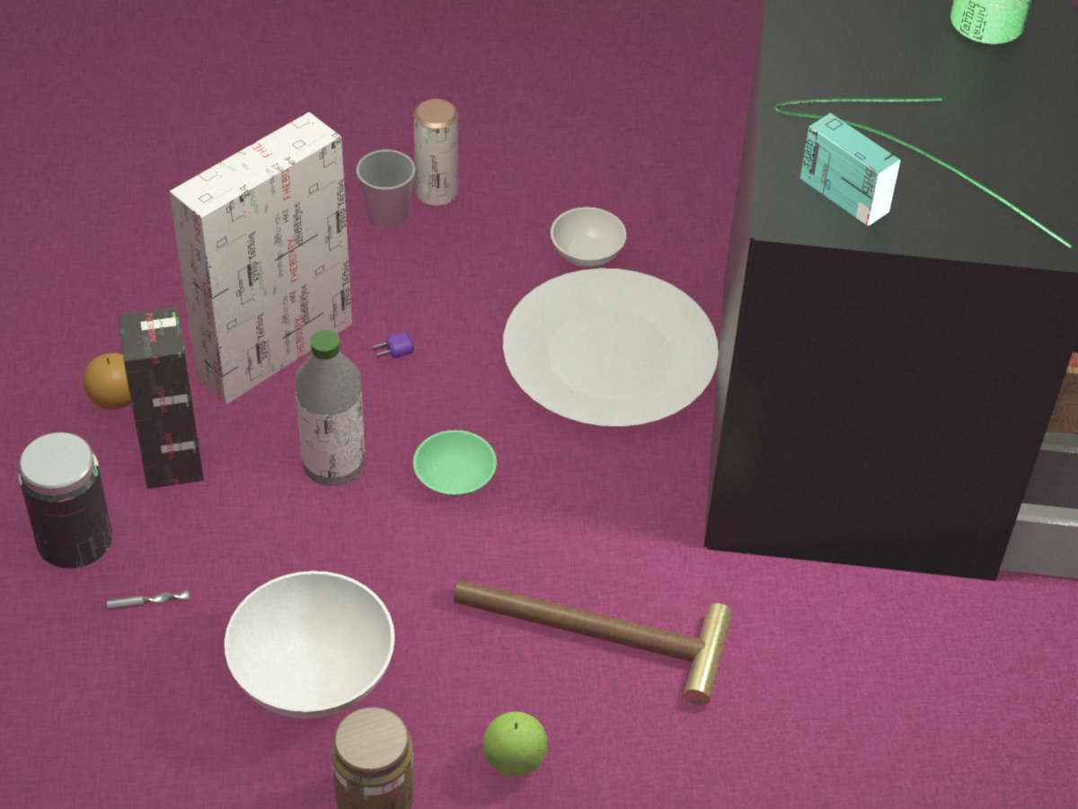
Q1. Please tell me the depth of the cup at <386, 186> as seen from the camera. A rough figure will do. Write numbers in words.
A1. eight feet

Q2. Please tell me the depth of the plate at <610, 347> as seen from the camera. A rough figure will do. Write numbers in words.
A2. eight feet

Q3. Please tell me the depth of the bowl at <455, 462> as seen from the camera. A rough figure will do. Write numbers in words.
A3. seven feet

Q4. Please tell me the depth of the can at <436, 152> as seen from the camera. A rough figure will do. Write numbers in words.
A4. eight feet

Q5. 0.4 feet: is the bowl at <455, 462> wider than that? Answer yes or no.
A5. no

Q6. Does the can at <436, 152> fit in 0.077 feet of space side to side? Answer yes or no.
A6. no

